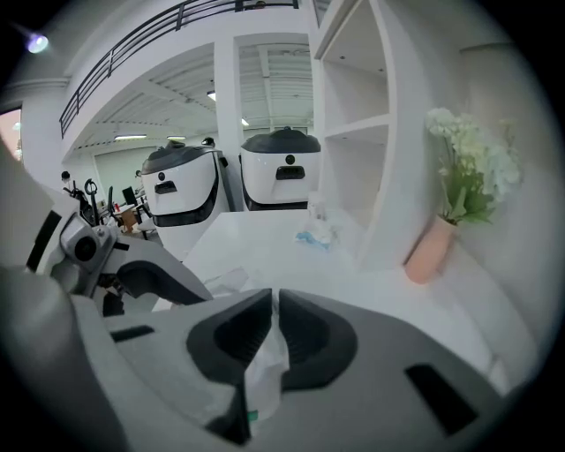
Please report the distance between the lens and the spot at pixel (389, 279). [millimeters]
195mm
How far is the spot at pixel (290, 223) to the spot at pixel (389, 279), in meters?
0.281m
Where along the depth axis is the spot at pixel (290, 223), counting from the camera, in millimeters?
389mm
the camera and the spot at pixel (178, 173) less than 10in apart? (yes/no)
no
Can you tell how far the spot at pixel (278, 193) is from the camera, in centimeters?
75.5cm
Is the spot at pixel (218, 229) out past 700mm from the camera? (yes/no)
no
